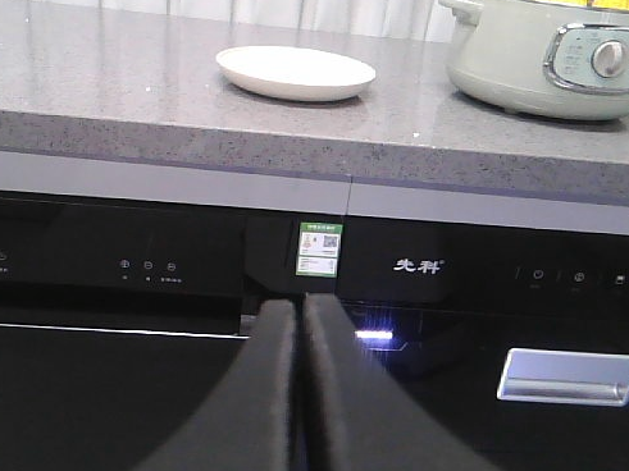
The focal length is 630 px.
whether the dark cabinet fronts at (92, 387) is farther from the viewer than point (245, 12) no
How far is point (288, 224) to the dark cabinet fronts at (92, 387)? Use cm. approx. 29.7cm
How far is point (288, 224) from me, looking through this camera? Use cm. approx. 66.7cm
